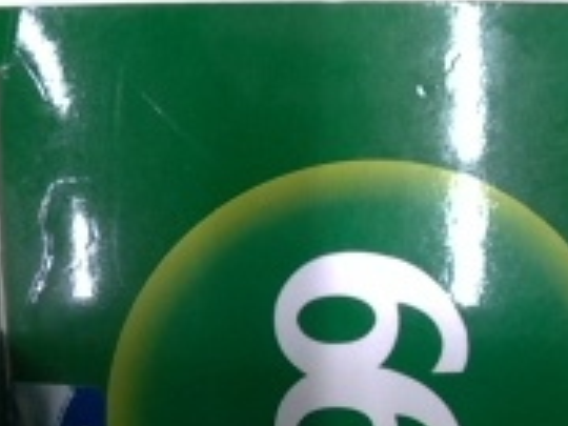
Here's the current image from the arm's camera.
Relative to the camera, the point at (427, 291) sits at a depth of 6.1 centimetres.
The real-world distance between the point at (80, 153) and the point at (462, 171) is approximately 3.4 centimetres.
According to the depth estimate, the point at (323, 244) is 6.0 centimetres from the camera.
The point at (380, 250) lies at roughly 6.1 centimetres from the camera.
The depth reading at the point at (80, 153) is 6.2 centimetres.
